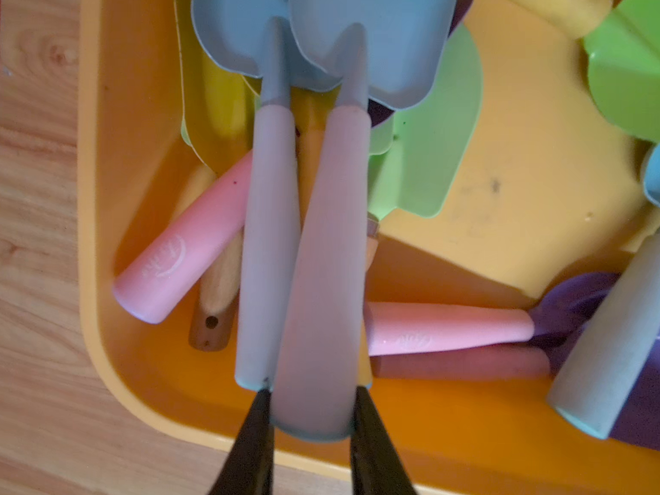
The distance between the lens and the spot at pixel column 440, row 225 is 174 mm.
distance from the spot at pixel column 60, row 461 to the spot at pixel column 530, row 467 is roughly 324 mm
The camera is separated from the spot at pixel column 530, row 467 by 149 mm.
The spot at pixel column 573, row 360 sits 162 mm from the camera.
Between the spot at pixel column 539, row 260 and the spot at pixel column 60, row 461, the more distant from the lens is the spot at pixel column 60, row 461.
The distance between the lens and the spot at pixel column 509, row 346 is 180 mm.
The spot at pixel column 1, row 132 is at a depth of 164 mm.
